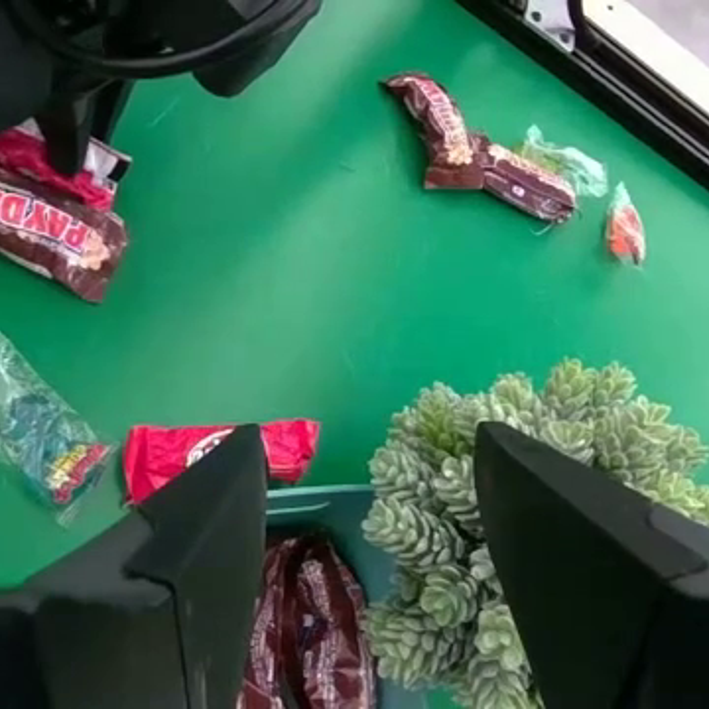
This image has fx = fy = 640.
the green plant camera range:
20.7 centimeters
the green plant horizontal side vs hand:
right
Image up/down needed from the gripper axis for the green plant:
down
